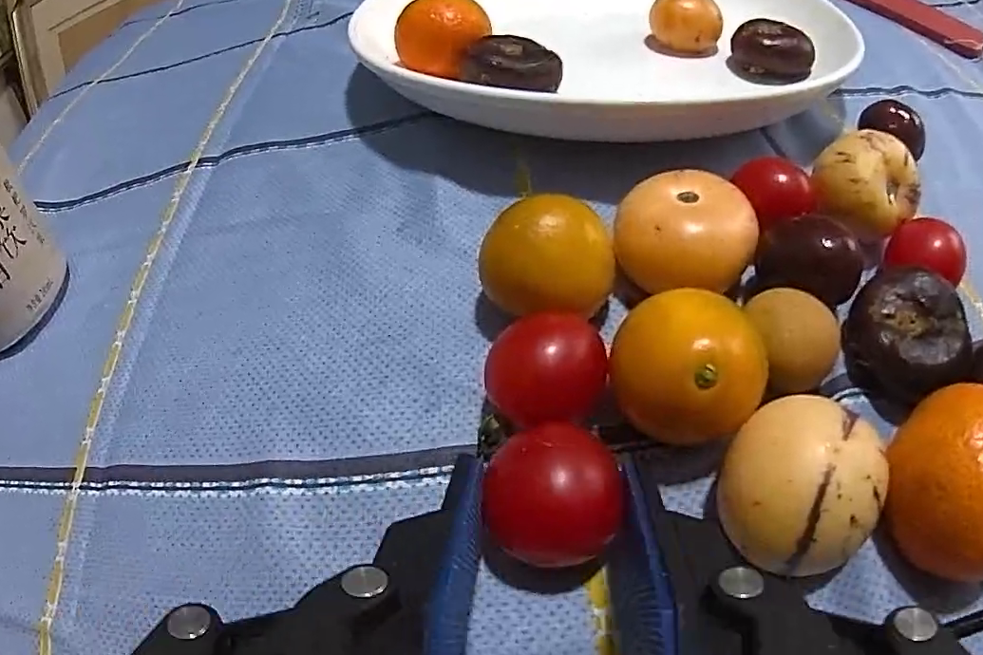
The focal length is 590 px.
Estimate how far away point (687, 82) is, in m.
0.25
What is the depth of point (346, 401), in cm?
15.4
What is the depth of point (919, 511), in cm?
10.2
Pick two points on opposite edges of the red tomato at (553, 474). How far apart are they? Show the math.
Actual size ≈ 3.0 cm
Endpoints: (553, 422), (553, 567)
Size in pixels = 567 - 422 = 145 px
